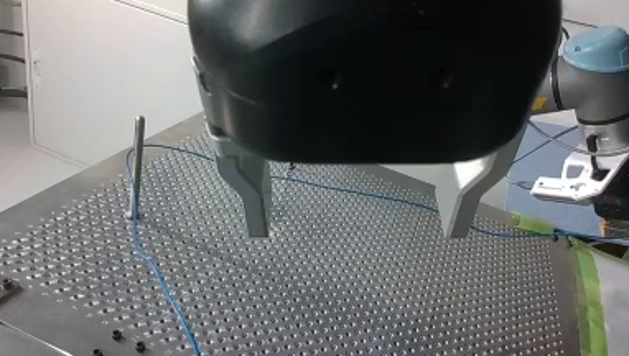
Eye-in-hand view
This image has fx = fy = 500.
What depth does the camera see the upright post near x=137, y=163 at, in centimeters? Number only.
68.6
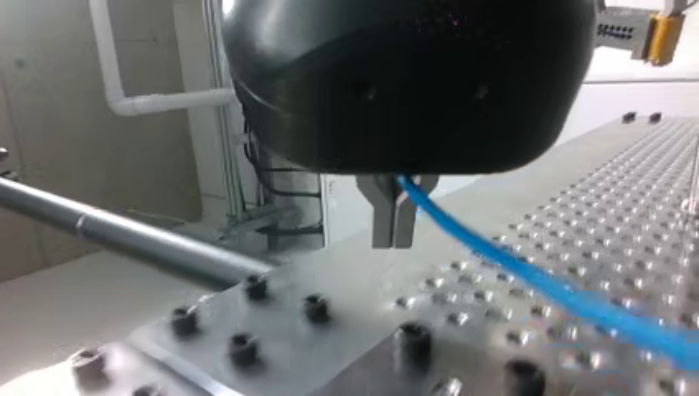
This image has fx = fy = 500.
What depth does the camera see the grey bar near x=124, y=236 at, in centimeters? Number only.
35.9
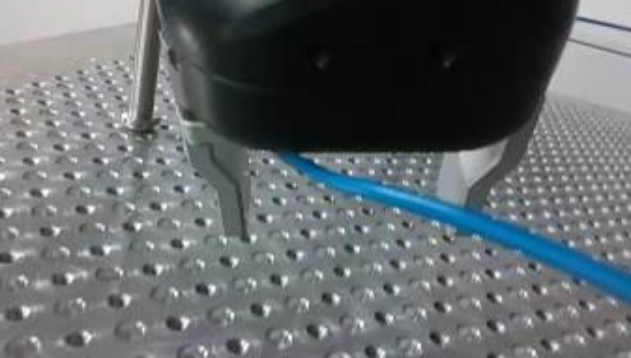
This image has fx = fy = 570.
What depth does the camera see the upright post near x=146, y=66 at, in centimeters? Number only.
28.6
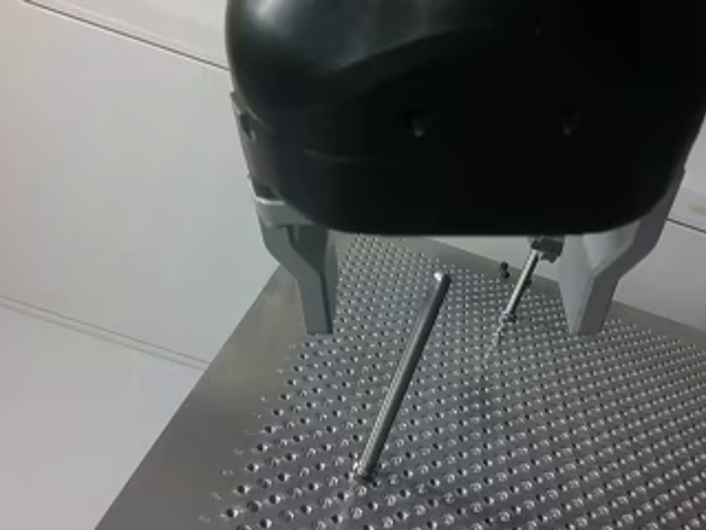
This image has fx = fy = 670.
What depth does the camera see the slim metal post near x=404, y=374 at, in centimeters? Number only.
41.4
